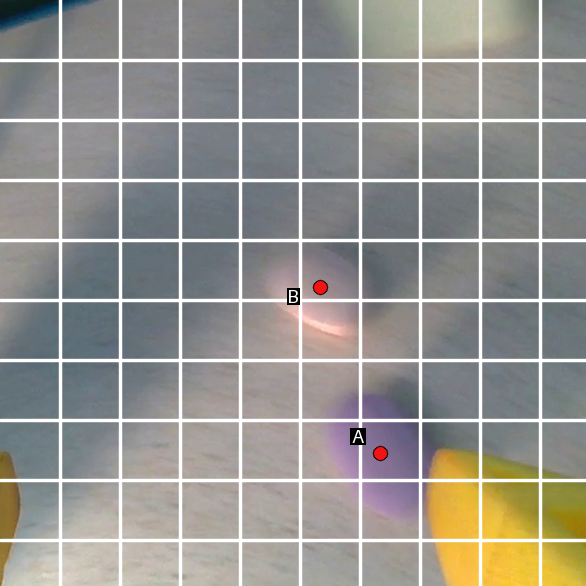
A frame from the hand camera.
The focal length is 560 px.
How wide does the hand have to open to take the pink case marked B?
4.2 centimetres
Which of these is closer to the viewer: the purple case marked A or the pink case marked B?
the purple case
